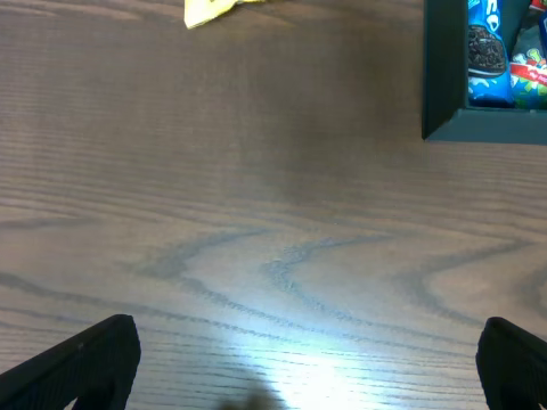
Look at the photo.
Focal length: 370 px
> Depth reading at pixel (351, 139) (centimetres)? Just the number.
30.9
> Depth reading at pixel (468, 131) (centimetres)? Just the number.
26.7
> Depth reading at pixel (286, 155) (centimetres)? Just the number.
31.4
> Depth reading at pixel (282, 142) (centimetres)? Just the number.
31.5
